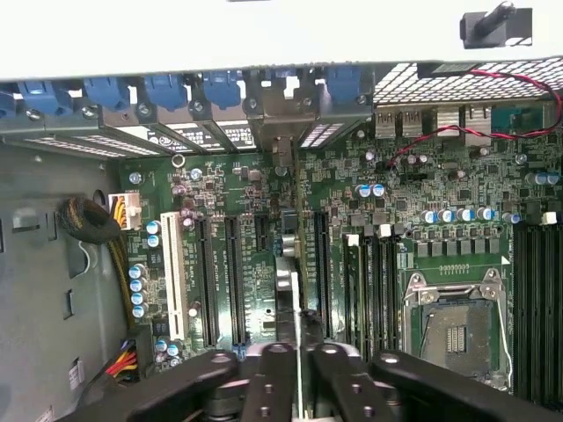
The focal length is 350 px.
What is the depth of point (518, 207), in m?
0.245
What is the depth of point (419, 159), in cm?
23.0
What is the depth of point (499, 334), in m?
0.250
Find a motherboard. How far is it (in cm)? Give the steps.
Position in the image: (405, 245)
Edges: (127, 232), (513, 255)
Span in pixels = sqrt((513 - 127)^2 + (255 - 232)^2) = 387 px
Physical span ≈ 27.5 cm
Depth = focal length * physical span / span in pixels = 350 * 27.5 / 387 = 24.9 cm
